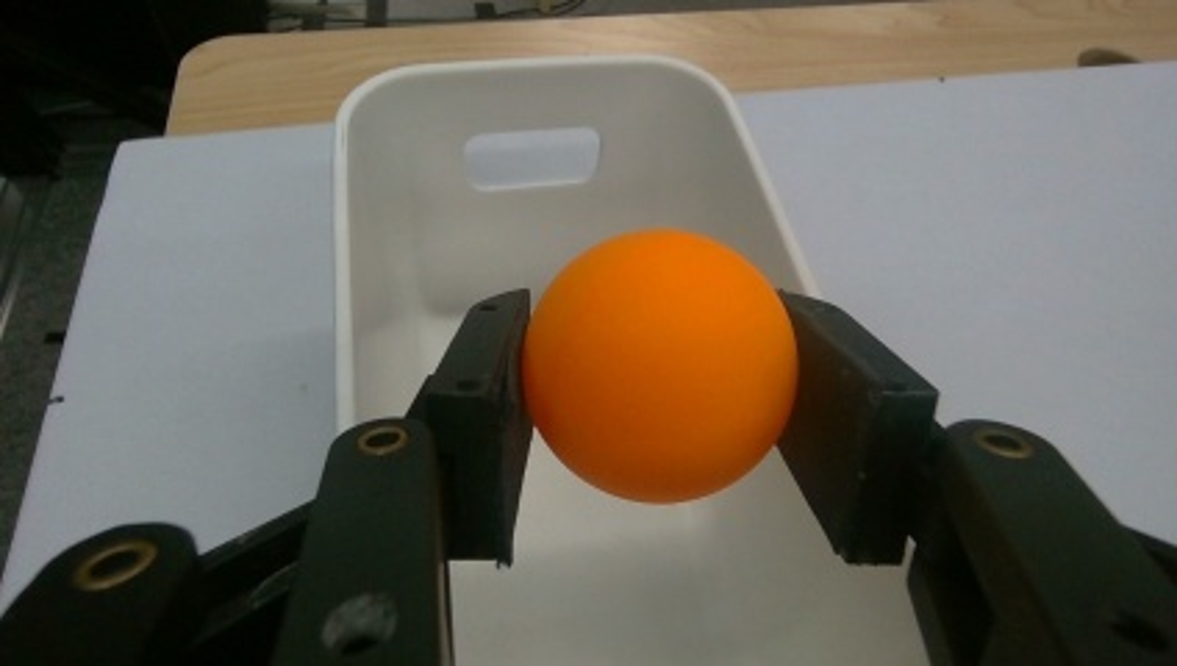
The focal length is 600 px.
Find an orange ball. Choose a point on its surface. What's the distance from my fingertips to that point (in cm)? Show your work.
Where the fingertips would meet: pixel (642, 343), depth: about 11.2 cm
Orange ball: pixel (659, 345), depth: about 8.2 cm
Ahead = object depth - fingertip depth = 8.2 - 11.2 = -3.0 cm
Right of the fingertips: about 0.0 cm
Down from the fingertips: about 0.0 cm
Straight-line distance = sqrt(ahead^2 + right^2 + down^2) = sqrt((-3.0)^2 + 0.0^2 + 0.0^2) = 3.0 cm
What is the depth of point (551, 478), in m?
0.200
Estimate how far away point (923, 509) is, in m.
0.074
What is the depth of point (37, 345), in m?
0.980
